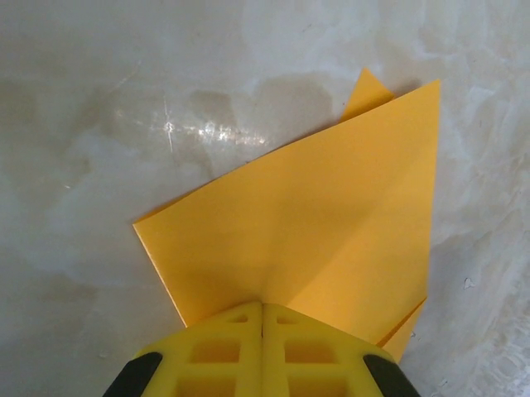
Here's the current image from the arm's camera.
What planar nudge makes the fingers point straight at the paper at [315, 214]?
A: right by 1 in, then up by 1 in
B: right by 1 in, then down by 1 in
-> A
